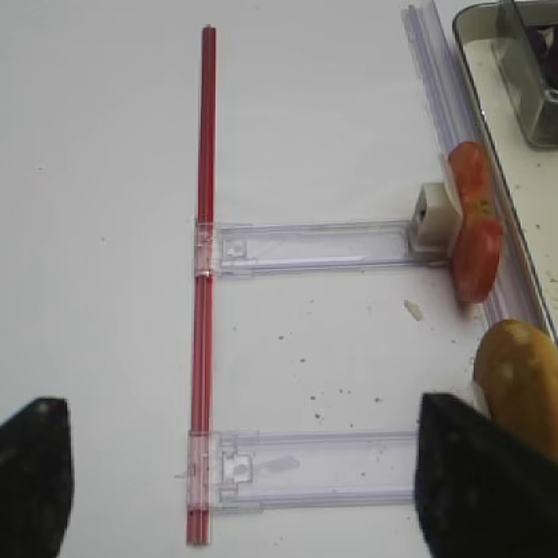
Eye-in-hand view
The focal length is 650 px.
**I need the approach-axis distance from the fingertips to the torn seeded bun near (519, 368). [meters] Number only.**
0.144

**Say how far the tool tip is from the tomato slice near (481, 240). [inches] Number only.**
10.0

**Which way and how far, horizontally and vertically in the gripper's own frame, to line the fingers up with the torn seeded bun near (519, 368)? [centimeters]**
11.9 to the right, then 6.2 down

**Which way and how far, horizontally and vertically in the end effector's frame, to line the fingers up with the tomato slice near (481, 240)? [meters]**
0.125 to the right, then 0.029 down

